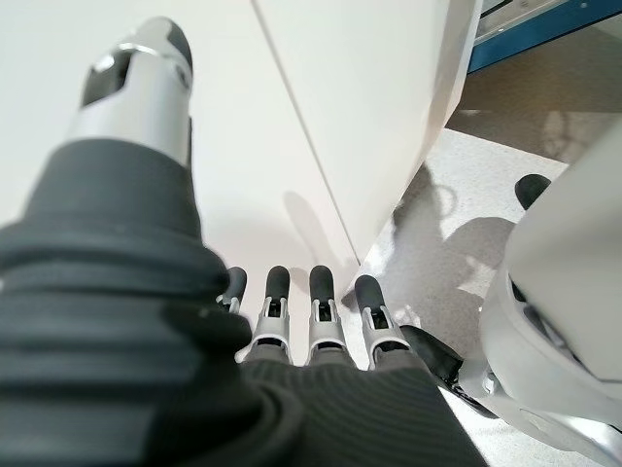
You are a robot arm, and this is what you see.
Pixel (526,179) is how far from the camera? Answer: 0.592 metres
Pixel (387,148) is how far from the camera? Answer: 0.405 metres
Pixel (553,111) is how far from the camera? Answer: 0.636 metres
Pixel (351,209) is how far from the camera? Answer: 0.396 metres
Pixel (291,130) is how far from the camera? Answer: 0.223 metres
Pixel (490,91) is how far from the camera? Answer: 0.677 metres
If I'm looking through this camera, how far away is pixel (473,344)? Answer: 0.525 metres
